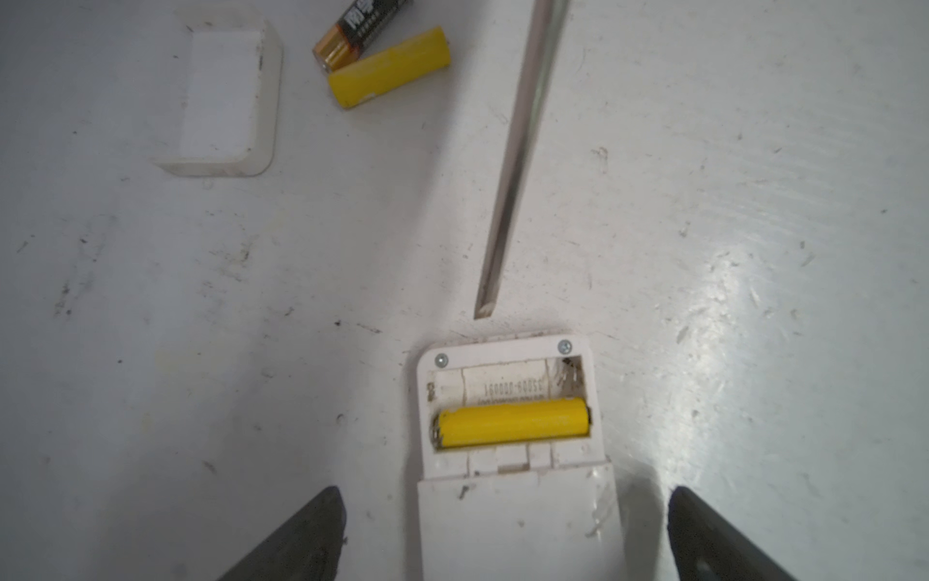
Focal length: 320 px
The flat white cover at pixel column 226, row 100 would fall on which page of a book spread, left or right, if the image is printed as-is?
left
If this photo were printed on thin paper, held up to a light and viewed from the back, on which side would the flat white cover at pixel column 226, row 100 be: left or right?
right
